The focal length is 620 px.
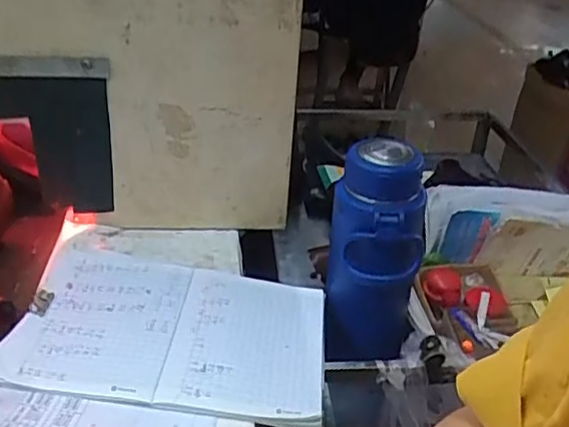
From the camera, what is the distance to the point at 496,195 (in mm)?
854

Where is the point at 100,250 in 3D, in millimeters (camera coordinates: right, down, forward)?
(-228, 45, 761)

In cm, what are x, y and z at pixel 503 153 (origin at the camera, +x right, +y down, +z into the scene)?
(44.4, -12.1, 127.4)

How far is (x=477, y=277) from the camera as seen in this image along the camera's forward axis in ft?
2.656

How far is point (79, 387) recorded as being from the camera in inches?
22.36

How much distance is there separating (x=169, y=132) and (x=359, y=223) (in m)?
0.263

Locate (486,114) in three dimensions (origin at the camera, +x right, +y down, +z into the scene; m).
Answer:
(0.409, -0.200, 1.271)

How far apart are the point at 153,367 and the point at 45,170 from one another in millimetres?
347

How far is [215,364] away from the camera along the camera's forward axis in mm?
605

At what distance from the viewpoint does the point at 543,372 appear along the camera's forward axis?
35.7 cm

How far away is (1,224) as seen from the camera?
0.798 m

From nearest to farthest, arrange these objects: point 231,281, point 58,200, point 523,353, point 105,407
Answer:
point 523,353 < point 105,407 < point 231,281 < point 58,200

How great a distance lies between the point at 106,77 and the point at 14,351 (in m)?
0.318

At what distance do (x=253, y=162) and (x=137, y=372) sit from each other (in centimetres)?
31.7

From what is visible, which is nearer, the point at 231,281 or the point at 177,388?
the point at 177,388

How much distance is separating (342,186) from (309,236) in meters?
0.387

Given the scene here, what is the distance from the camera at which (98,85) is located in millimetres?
721

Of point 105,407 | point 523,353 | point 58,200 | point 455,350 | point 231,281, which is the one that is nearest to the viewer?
point 523,353

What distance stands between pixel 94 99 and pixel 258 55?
0.205m

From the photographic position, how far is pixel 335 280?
2.343ft

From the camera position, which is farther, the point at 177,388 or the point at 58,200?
the point at 58,200

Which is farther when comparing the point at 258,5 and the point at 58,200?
the point at 58,200

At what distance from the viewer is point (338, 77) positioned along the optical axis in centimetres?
232.5
